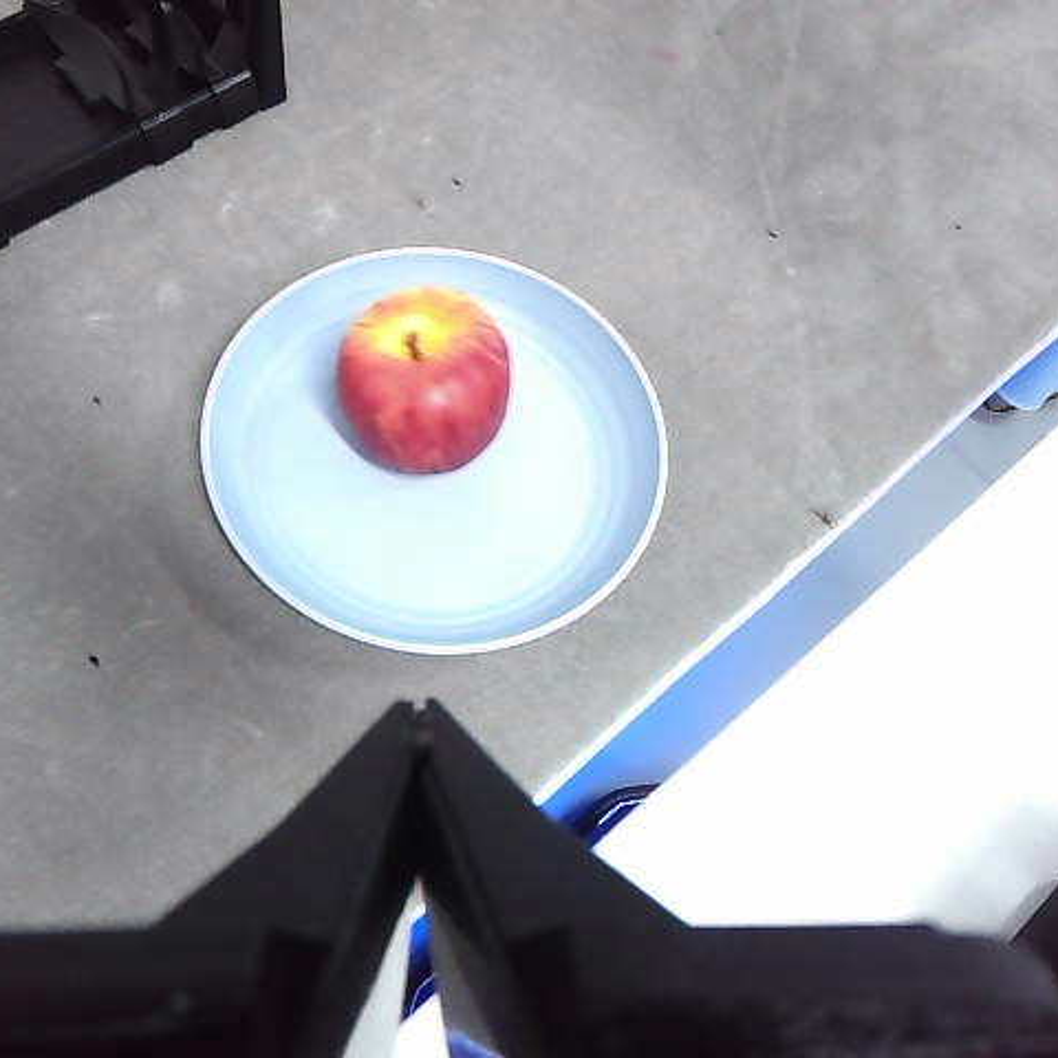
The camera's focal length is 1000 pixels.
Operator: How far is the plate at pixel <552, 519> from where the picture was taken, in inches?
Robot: Maybe 17.1in.
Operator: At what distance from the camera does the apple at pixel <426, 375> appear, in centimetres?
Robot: 41.1cm or so.
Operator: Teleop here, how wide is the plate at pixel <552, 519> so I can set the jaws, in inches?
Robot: I'd put it at 7.8in.
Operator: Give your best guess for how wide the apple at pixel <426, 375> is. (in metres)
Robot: It's about 0.073m across.
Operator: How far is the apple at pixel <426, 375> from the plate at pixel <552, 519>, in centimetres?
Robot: About 8.4cm, straight-line.
